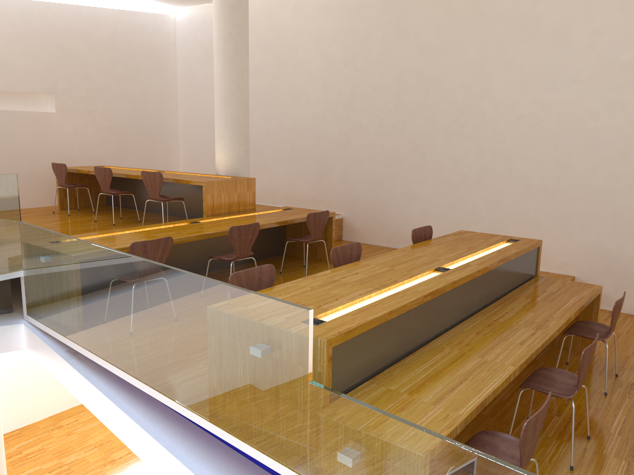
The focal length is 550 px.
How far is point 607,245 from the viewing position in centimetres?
583

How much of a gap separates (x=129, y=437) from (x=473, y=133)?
5.04 m

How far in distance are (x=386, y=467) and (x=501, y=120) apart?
203 inches

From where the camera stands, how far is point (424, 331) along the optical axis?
3192mm

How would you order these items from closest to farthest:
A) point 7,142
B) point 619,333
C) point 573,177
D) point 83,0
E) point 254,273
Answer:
point 254,273, point 619,333, point 573,177, point 7,142, point 83,0

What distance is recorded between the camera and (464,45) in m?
6.48

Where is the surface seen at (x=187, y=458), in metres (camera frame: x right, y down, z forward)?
(-0.72, 1.23, 3.05)

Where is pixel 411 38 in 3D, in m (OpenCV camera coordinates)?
(1.18, -2.50, 6.88)

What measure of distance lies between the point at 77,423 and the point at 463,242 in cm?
680

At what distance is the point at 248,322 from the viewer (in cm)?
254

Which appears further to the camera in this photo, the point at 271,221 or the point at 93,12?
the point at 93,12

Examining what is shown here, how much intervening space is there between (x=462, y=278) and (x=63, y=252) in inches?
108

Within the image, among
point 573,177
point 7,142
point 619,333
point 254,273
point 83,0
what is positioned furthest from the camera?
point 83,0

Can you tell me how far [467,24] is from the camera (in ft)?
21.1

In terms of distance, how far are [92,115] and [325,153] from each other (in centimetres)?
375

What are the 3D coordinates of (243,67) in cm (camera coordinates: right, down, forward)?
(-89, -205, 661)

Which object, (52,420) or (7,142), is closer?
(7,142)

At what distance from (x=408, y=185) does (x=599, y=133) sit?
2.31 m

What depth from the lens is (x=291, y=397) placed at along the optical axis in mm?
2405

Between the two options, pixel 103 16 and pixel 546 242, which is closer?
pixel 546 242

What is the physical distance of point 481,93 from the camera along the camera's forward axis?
6.44 m

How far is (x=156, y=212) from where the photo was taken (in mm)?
7633

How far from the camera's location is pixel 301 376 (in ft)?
7.70
